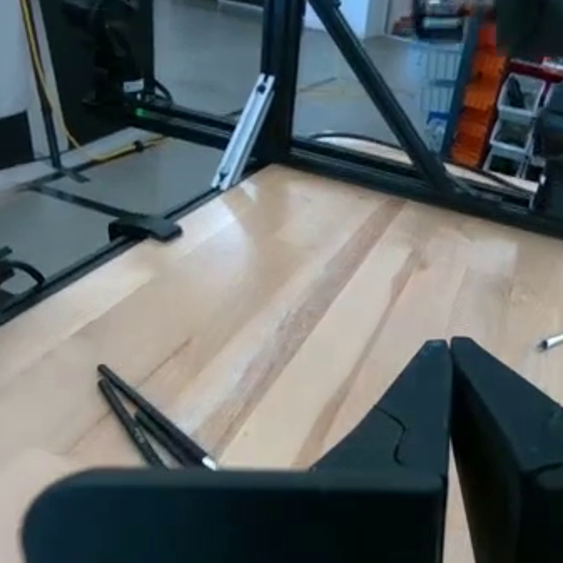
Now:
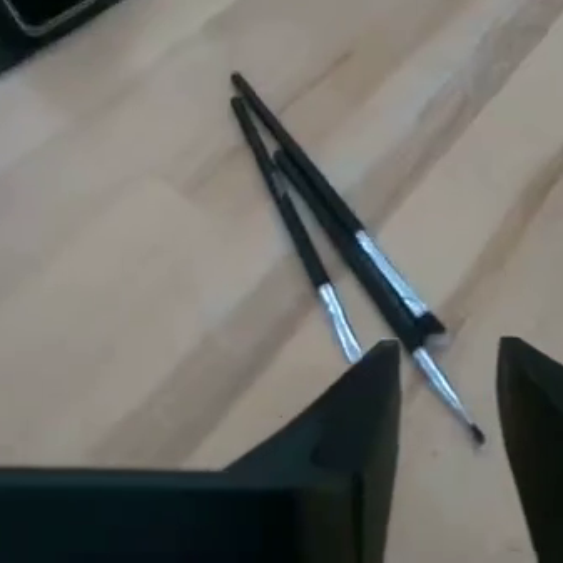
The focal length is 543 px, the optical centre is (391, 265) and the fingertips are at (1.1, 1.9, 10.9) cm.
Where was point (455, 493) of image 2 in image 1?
out of view
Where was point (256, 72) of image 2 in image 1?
[117, 362]
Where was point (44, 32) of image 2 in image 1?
out of view
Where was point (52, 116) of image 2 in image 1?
out of view
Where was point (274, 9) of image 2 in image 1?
[130, 318]
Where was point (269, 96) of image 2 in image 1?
[129, 376]
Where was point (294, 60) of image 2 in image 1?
[147, 350]
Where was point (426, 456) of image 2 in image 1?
out of view
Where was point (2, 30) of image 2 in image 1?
out of view
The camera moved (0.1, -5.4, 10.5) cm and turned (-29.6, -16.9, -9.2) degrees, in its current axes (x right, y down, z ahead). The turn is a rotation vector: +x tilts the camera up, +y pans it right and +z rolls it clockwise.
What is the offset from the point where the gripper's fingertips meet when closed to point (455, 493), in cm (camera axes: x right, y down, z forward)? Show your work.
In image 1: out of view, so can't triangulate
Depth by eye ≈ 16.9 cm
Right of the camera = (x − centre x) × depth ÷ focal length = (455 − 391) × 16.9 ÷ 543 = 2.0 cm
Down from the camera = (y − centre y) × depth ÷ focal length = (493 − 265) × 16.9 ÷ 543 = 7.1 cm
Offset = (right, down, depth) − fingertips = (2.0, 7.1, 16.9) − (1.1, 1.9, 10.9) = (0.9, 5.2, 6.0) cm
Would closing now pinch that exact spot? no
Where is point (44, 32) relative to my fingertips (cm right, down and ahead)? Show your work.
In image 1: out of view, so can't triangulate
Depth by eye ≈ 24.1 cm
Right of the camera ≈ -15.6 cm
Down from the camera ≈ -10.5 cm
Offset = (right, down, depth) − fingertips = (-15.6, -10.5, 24.1) − (1.1, 1.9, 10.9) = (-16.7, -12.4, 13.2) cm
Would closing now pinch that exact spot? no
